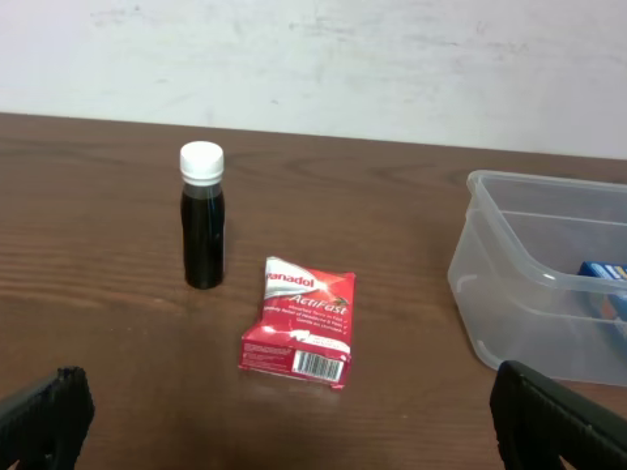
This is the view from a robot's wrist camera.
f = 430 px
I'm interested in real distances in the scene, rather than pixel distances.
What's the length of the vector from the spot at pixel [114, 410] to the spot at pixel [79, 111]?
About 466 mm
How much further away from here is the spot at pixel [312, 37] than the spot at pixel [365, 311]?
About 192 mm
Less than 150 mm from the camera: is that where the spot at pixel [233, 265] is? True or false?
False
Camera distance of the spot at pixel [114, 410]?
About 244 mm
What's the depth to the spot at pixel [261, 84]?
About 562 mm
